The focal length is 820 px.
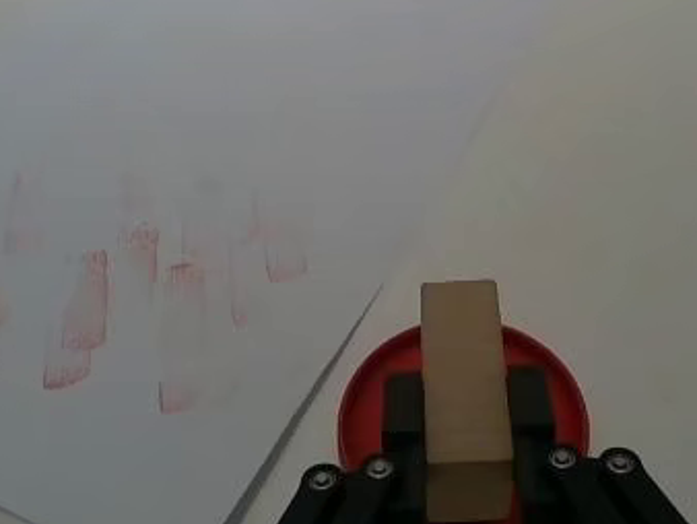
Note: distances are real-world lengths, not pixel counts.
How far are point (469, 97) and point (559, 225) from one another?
7.4 centimetres

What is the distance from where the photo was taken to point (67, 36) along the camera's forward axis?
14.09 inches

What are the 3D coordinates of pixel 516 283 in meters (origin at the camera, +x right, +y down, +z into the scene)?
(0.054, 0.007, 0.259)

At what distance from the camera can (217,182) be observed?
0.968ft

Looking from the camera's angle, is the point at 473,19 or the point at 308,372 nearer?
the point at 308,372

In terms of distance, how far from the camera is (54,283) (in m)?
0.269

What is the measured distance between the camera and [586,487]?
145mm

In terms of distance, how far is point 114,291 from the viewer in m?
0.266

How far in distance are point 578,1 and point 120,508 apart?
0.908 feet

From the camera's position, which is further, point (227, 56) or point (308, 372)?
point (227, 56)

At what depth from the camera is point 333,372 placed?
24.3cm

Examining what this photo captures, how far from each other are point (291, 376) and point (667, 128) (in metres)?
0.172

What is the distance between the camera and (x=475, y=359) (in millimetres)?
176

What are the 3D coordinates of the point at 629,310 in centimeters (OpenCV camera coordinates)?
(8.8, 1.5, 24.9)

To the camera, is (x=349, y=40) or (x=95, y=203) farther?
(x=349, y=40)

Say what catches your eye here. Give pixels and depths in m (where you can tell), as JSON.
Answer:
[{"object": "red disc", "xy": [374, 407]}, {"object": "stamp", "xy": [465, 397], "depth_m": 0.172}]

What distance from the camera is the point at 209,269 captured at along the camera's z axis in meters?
0.270

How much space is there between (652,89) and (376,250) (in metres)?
0.137
